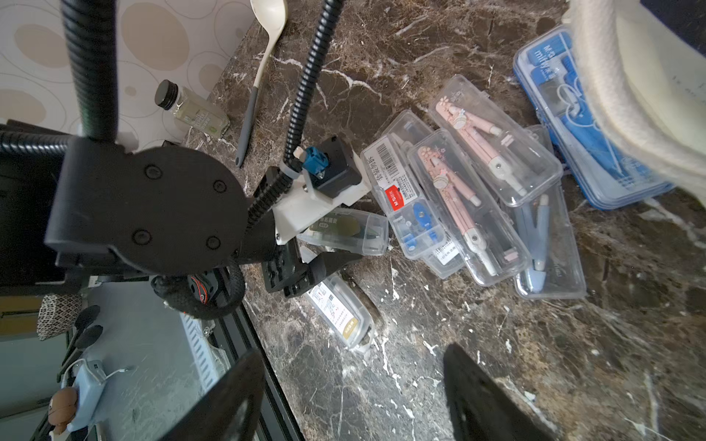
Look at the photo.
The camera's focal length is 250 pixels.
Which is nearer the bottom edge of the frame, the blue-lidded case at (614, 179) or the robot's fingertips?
the robot's fingertips

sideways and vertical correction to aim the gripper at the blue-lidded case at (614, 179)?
19.9 cm right, 2.9 cm up

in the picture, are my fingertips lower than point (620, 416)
no

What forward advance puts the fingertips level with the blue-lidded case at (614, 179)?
12.0 cm

